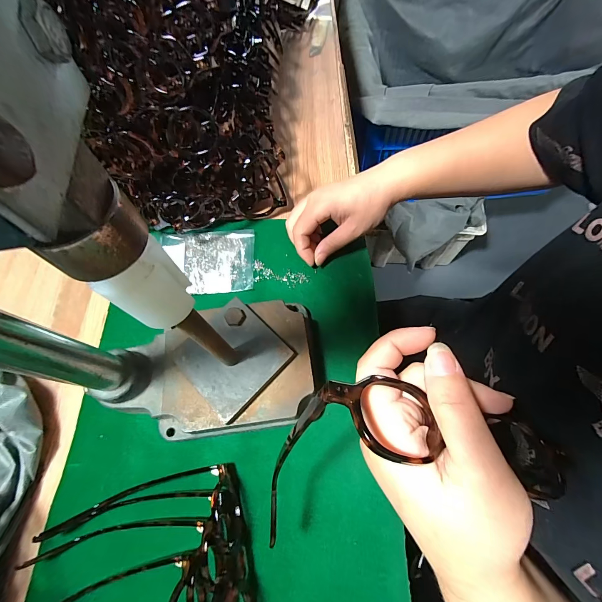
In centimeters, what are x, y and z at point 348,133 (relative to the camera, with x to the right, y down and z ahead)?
(6.7, -23.5, 43.2)

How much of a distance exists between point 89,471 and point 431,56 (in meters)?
1.297

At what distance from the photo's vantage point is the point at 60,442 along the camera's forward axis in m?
0.288

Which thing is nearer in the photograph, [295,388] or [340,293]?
[295,388]

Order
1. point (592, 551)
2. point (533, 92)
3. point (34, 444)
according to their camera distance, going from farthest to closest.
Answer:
point (533, 92) → point (34, 444) → point (592, 551)

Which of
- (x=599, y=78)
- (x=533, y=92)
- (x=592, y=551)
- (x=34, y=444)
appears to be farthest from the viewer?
(x=533, y=92)

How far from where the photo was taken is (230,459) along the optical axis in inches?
10.70

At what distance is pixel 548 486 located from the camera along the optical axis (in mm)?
169

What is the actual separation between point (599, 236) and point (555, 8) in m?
1.168

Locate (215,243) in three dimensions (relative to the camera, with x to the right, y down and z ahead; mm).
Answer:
(-99, -66, 356)

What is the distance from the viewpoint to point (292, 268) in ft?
1.130

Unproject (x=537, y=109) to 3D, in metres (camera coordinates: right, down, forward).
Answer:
(0.220, -0.178, 0.287)

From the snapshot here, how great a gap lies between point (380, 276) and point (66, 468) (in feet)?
3.477

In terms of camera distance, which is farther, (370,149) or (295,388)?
(370,149)

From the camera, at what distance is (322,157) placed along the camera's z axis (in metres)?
0.414

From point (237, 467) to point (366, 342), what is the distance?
0.534 ft

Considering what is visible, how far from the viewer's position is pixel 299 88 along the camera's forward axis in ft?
1.555

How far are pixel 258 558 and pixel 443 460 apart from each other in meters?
0.192

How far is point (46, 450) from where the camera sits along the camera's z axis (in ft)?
0.937

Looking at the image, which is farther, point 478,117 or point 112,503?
point 478,117

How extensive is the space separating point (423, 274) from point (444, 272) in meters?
0.084

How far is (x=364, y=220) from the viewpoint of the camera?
30.6 cm

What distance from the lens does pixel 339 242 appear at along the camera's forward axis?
321 millimetres
